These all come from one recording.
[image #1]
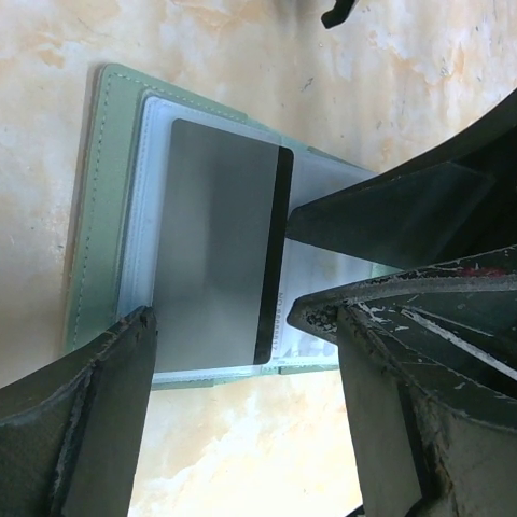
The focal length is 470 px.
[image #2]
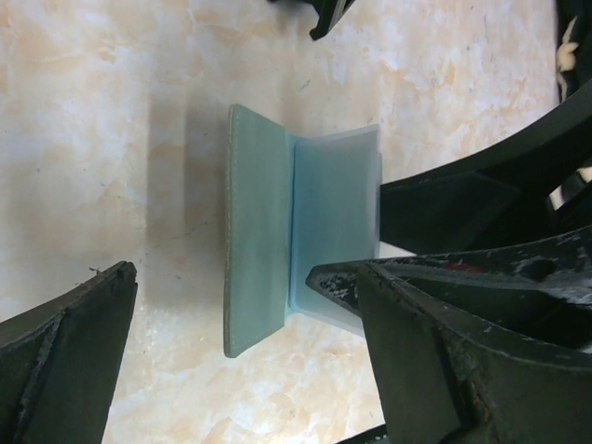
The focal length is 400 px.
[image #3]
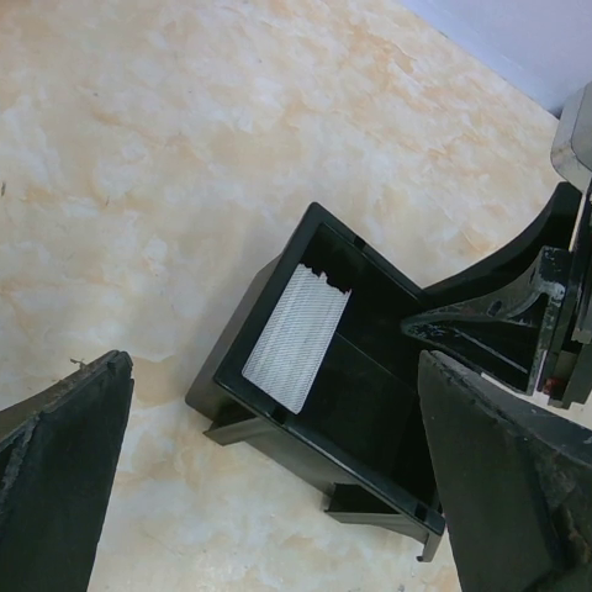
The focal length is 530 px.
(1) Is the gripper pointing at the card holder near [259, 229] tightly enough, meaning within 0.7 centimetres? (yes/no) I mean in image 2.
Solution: No
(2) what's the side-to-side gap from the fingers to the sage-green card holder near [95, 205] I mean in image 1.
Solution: Left: 4.7 centimetres
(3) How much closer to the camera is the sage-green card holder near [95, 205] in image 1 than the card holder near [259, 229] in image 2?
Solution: 3.7 centimetres
